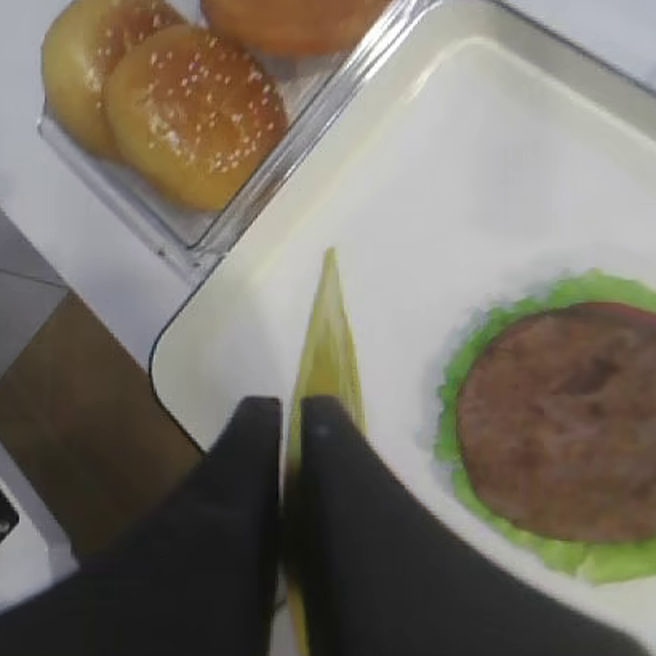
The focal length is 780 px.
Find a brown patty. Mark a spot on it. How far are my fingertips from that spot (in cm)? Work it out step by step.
Where the fingertips would meet: pixel (289, 454), depth ~ 12.2 cm
Brown patty: pixel (592, 426), depth ~ 29.1 cm
Ahead = object depth - fingertip depth = 29.1 - 12.2 = 16.9 cm
Right of the fingertips ~ 11.2 cm
Down from the fingertips ~ 2.4 cm
Total distance = sqrt(ahead**2 + right**2 + down**2) = sqrt(16.9**2 + 11.2**2 + 2.4**2) = 20.4 cm
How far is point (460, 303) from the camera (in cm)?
36.2
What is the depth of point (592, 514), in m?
0.287
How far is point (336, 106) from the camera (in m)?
0.378
